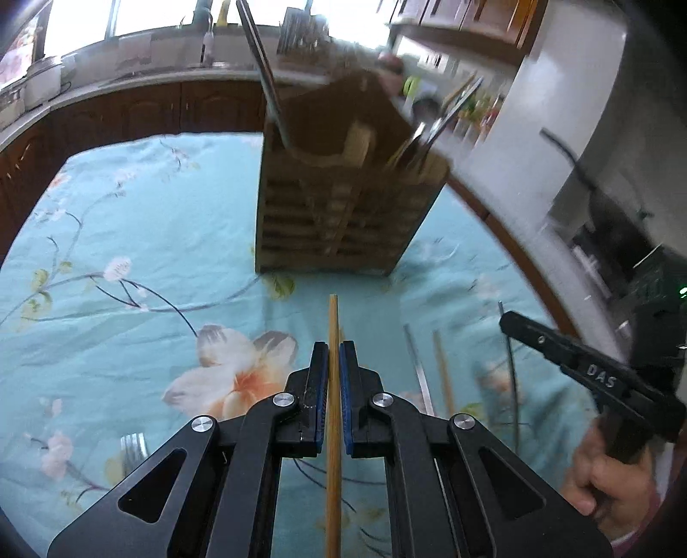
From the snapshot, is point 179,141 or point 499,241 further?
point 499,241

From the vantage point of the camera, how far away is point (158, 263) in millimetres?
210

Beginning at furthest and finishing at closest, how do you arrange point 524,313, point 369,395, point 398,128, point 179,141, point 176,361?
point 179,141 → point 524,313 → point 398,128 → point 176,361 → point 369,395

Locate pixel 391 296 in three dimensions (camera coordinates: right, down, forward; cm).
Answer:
(6.1, 1.5, 25.9)

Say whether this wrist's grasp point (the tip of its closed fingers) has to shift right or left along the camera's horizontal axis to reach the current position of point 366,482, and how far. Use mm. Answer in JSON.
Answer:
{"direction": "right", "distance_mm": 25}

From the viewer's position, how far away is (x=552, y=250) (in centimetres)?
37.6

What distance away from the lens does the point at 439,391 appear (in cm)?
20.2

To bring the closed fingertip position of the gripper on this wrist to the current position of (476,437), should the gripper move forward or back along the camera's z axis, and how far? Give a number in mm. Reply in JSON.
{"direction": "back", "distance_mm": 76}

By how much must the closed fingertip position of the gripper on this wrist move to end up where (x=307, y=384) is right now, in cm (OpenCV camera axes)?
(-0.8, 0.1, -4.4)

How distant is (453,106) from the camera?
18.5cm

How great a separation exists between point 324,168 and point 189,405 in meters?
0.186

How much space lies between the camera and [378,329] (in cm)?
23.0

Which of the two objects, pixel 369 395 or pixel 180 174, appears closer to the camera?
pixel 369 395

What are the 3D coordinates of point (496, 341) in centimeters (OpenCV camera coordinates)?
(19.1, 6.9, 25.7)

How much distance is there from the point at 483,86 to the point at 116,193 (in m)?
1.393

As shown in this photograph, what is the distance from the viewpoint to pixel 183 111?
2.709 feet

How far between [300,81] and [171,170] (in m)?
0.916

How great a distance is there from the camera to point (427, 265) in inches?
12.10

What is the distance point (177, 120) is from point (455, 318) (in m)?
1.233

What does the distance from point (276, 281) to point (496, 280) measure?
306 mm

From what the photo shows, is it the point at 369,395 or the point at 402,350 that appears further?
the point at 402,350

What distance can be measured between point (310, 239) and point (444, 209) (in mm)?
318

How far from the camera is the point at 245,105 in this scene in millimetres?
914

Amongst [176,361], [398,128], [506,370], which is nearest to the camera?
[176,361]

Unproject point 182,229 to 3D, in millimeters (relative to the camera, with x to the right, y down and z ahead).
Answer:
(-156, -55, 244)

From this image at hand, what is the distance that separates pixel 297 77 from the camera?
925mm

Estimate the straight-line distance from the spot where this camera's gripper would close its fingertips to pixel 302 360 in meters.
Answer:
0.071
